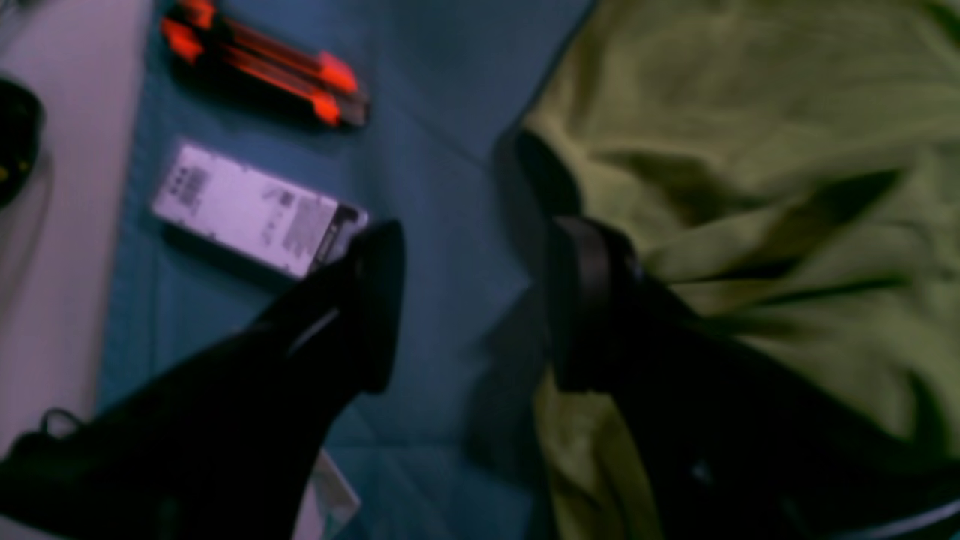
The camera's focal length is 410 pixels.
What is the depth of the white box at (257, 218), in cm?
22.9
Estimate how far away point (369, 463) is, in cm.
21.6
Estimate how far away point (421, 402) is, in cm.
21.6
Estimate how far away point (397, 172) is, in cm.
23.2
